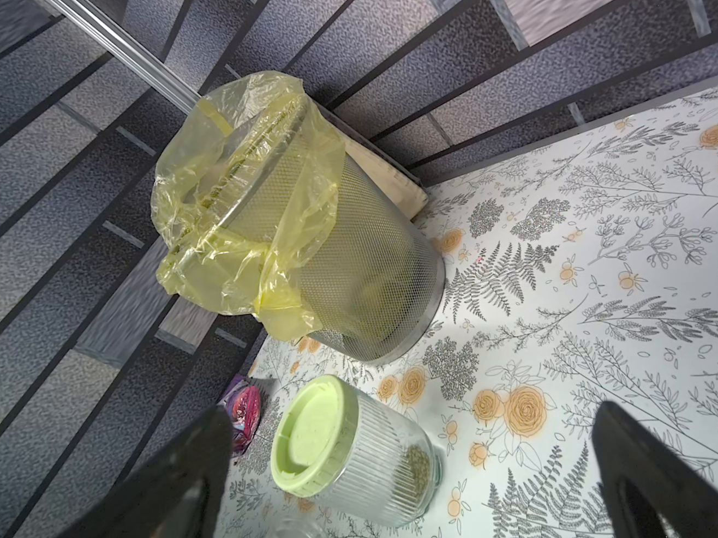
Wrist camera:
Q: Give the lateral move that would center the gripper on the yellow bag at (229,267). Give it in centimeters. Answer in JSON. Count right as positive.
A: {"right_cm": -16.2}
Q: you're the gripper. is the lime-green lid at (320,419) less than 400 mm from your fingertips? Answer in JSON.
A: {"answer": true}
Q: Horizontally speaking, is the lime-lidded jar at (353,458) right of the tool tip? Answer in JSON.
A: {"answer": false}
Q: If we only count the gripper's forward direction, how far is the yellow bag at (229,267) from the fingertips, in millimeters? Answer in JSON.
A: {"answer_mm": 211}
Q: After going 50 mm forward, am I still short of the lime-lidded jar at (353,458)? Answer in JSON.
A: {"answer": true}
